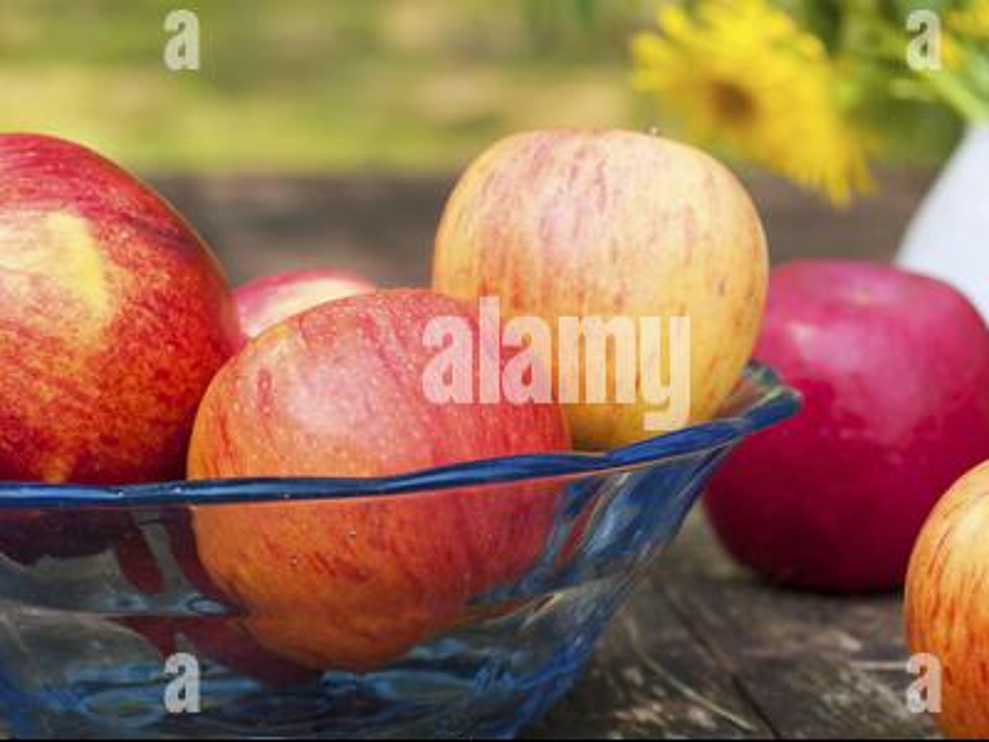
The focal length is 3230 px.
Depth-wise, the apple on table near [859, 424] or the red apple near [364, 434]: which comes first? the red apple
Work out how long the apple on table near [859, 424] is. Measure in cm. 7.9 centimetres
How wide is the red apple near [364, 434] where the fingers would close on it? Measure in cm. 6.8 centimetres
What distance separates the red apple near [364, 434] from the apple on table near [859, 424]? Measure in cm. 20.7 centimetres
